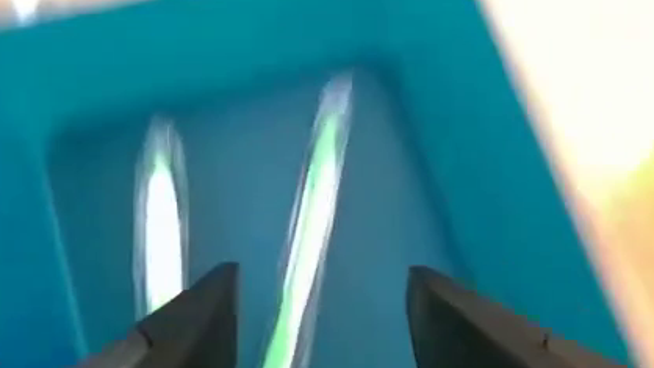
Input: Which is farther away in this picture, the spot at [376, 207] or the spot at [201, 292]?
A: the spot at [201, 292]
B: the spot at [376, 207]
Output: B
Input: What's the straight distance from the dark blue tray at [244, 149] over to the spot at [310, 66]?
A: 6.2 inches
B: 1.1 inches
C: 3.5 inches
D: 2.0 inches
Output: D
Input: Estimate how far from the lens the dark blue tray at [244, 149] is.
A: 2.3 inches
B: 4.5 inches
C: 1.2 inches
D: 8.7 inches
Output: D
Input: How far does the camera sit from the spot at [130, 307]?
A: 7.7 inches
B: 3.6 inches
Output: A
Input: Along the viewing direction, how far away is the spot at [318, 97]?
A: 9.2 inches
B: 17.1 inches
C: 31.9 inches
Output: A
